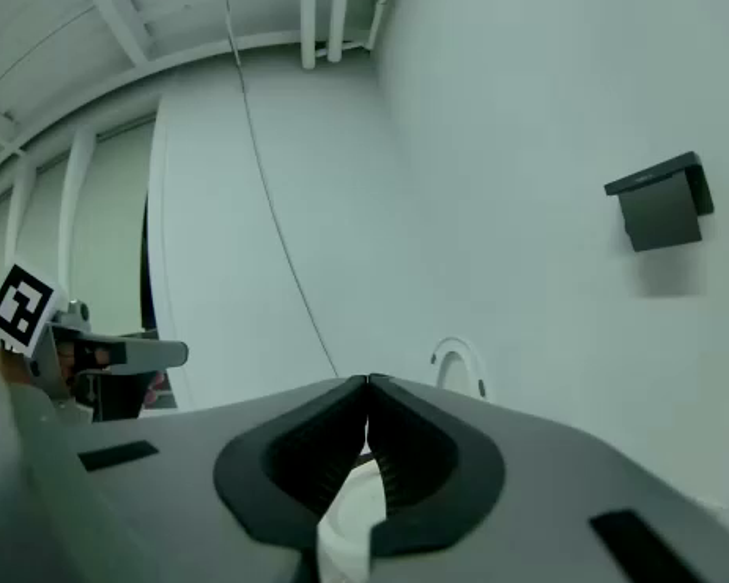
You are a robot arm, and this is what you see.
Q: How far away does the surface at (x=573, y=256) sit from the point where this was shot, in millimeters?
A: 502
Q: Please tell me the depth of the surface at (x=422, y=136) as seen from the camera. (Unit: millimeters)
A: 1050
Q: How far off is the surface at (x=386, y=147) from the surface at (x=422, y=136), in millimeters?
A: 334
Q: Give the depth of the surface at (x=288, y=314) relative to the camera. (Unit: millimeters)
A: 1206
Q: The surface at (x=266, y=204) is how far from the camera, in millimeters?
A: 1199
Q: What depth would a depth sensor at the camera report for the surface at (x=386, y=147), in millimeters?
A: 1320
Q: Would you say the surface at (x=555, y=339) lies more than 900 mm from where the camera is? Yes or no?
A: No.
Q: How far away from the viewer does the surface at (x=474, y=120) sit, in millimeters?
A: 689
